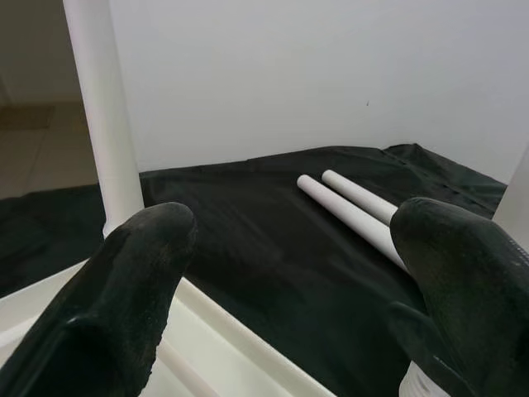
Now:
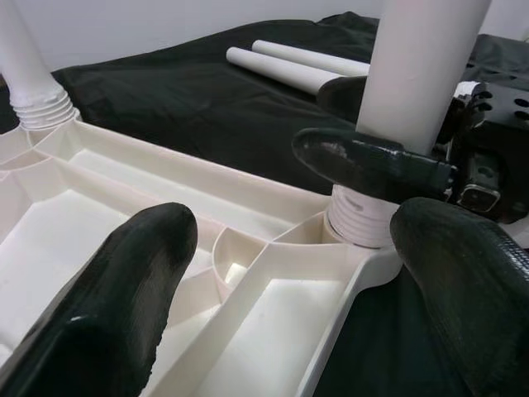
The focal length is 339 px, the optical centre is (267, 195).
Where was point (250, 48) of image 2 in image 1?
[321, 178]
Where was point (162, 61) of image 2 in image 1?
[235, 176]
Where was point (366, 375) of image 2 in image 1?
out of view
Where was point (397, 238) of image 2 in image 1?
on the gripper
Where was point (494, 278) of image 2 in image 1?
on the gripper
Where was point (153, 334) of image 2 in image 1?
on the gripper
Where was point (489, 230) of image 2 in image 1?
on the gripper
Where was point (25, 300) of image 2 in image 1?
out of view
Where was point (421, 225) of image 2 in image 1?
on the gripper
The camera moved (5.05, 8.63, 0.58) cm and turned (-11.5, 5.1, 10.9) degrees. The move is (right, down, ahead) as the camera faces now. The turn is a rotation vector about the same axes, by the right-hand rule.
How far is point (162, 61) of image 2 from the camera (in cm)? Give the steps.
In image 1: (235, 176)
Lens distortion: small
Without the rotation = (235, 176) rotated by (11.5, -5.1, -10.9) degrees = (193, 115)
Parallax in y = 115 - 61 = 54 px
Pixels from centre = 115 - 195 = -80 px
Depth = (focal length * move down - pixels from centre * move ahead) / parallax = (339 * 8.63 - (-80) * 0.58) / 54 = (2925.57 - (-46.4)) / 54 = 2971.97 / 54 = 55.0 cm
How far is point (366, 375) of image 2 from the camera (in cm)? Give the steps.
In image 1: out of view, so can't triangulate
Depth by eye ~ 18.7 cm
